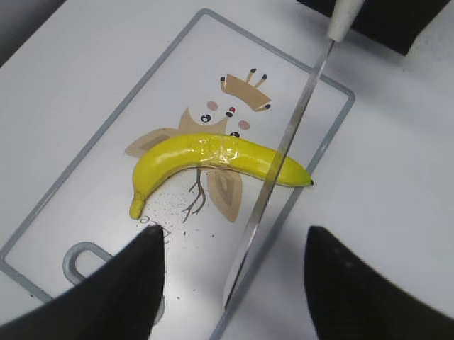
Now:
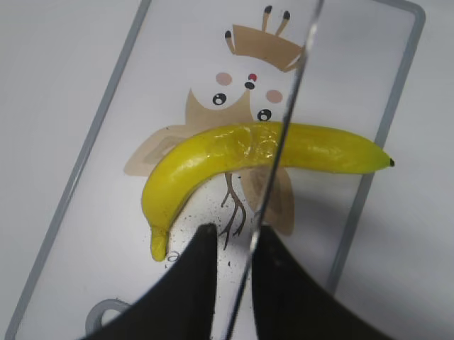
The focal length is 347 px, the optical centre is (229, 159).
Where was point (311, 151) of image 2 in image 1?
[259, 162]
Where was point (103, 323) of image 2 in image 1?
[78, 259]
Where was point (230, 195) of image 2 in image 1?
[197, 185]
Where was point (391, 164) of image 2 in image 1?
[311, 184]
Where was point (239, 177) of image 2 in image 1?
[206, 173]
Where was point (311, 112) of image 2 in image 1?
[266, 141]
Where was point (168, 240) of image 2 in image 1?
[144, 206]
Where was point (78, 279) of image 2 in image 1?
[68, 221]
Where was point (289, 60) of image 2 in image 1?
[259, 105]
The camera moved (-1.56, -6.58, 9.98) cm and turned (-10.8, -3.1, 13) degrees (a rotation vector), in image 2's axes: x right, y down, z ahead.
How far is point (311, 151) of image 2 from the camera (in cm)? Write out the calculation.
Match in image 1: (259, 162)
Lens distortion: small
Without the rotation = (259, 162) rotated by (10.8, 3.1, -13) degrees = (271, 87)
Shift in y = 87 - 151 = -64 px
Pixels from centre = 87 - 159 = -72 px
Depth = (focal length × move down - pixels from centre × move ahead) / shift = (347 × (-6.58) - (-72) × 9.98) / (-64) = (-2283.26 - (-718.56)) / (-64) = -1564.7 / (-64) = 24.4 cm
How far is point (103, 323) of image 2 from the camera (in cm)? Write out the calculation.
Match in image 1: (78, 259)
Lens distortion: small
Without the rotation = (78, 259) rotated by (10.8, 3.1, -13) degrees = (123, 217)
Shift in y = 217 - 323 = -106 px
Pixels from centre = 217 - 159 = 58 px
Depth = (focal length × move down - pixels from centre × move ahead) / shift = (347 × (-6.58) - 58 × 9.98) / (-106) = (-2283.26 - 578.84) / (-106) = -2862.1 / (-106) = 27.0 cm
